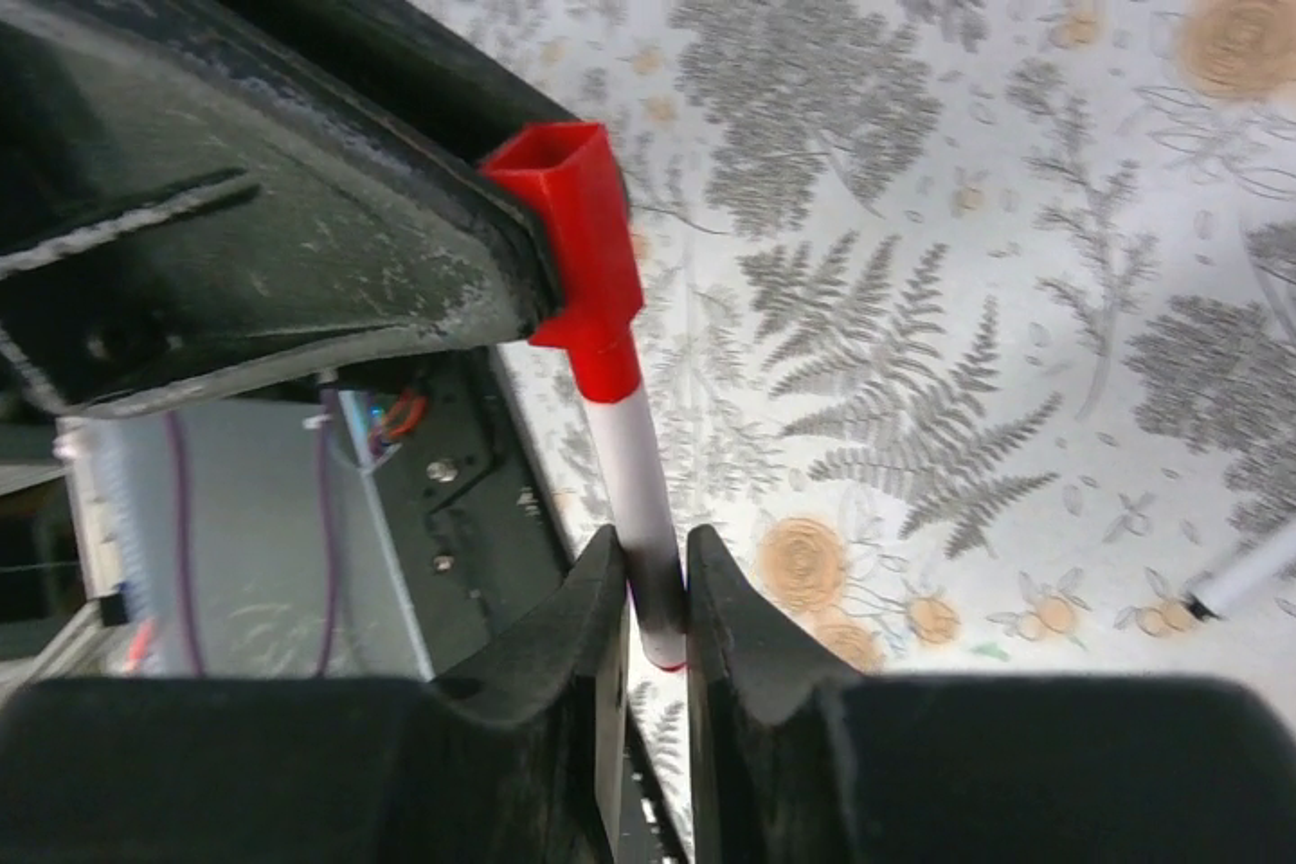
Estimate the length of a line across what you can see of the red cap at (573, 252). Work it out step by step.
Physical span ≈ 3.4 cm
Edge pixels: (538, 125), (614, 401)
Apparent span = sqrt((614 - 538)^2 + (401 - 125)^2) = 286 px
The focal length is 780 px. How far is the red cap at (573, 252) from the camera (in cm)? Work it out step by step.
Depth = focal length * physical span / apparent span = 780 * 3.4 / 286 = 9.3 cm
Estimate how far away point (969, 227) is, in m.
0.29
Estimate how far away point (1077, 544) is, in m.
0.27
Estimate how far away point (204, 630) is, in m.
0.63
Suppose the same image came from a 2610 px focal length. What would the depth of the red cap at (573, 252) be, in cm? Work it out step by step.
Depth = focal length * physical span / apparent span = 2610 * 3.4 / 286 = 31.0 cm
